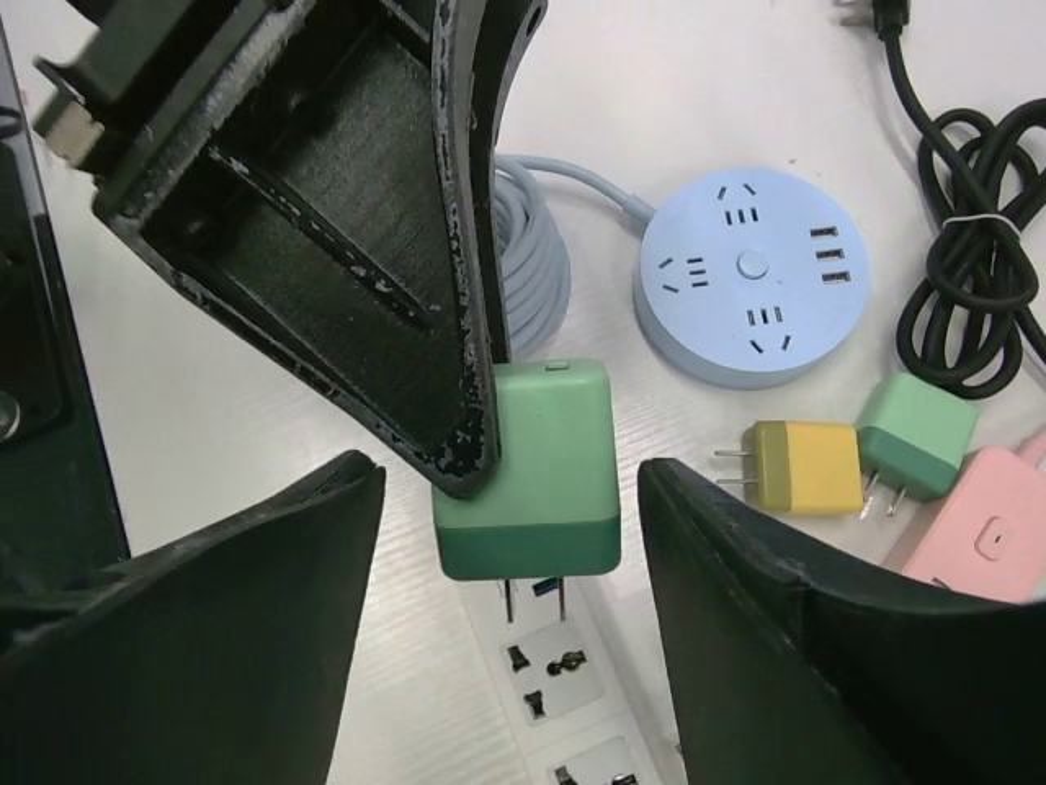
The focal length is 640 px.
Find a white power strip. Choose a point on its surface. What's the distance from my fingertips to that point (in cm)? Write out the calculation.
Where the fingertips would meet: pixel (508, 468), depth ~ 14.9 cm
White power strip: pixel (572, 720), depth ~ 25.9 cm
Forward = object depth - fingertip depth = 25.9 - 14.9 = 11.0 cm
Right of the fingertips ~ 2.4 cm
Down from the fingertips ~ 11.6 cm
Distance = sqrt(forward**2 + right**2 + down**2) = sqrt(11.0**2 + 2.4**2 + 11.6**2) = 16.2 cm
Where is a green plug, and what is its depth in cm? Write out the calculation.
Pixel: (543, 519)
Edge pixels: (517, 365), (531, 577)
Size in the image = sqrt((531 - 517)**2 + (577 - 365)**2) = 212 px
Actual size ~ 4.6 cm
Depth = focal length * actual size / size in the image = 640 * 4.6 / 212 = 13.9 cm
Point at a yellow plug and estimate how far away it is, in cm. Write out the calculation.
Pixel: (801, 465)
Edge pixels: (790, 422), (790, 512)
Size in the image = 512 - 422 = 90 px
Actual size ~ 4.0 cm
Depth = focal length * actual size / size in the image = 640 * 4.0 / 90 = 28.4 cm
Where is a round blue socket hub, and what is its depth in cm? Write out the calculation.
Pixel: (754, 282)
Edge pixels: (668, 359), (829, 197)
Size in the image = sqrt((829 - 668)**2 + (359 - 197)**2) = 228 px
Actual size ~ 11.2 cm
Depth = focal length * actual size / size in the image = 640 * 11.2 / 228 = 31.4 cm
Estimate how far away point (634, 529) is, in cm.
30.5
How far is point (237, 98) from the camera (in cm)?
10.9
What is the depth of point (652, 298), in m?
0.306
